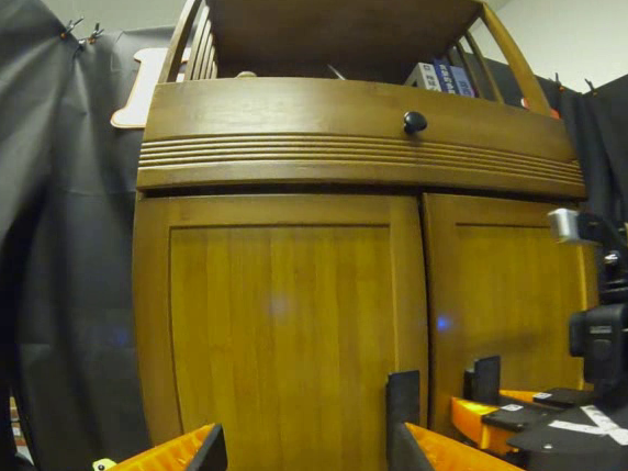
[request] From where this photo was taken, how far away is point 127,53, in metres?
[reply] 0.733 m.
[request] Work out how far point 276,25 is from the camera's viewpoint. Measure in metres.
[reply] 0.640 m.
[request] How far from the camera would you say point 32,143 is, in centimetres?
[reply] 52.1 cm.
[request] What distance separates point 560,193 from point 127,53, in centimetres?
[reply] 102.1 cm.
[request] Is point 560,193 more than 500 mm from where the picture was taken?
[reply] No.
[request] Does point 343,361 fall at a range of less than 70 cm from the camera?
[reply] Yes.
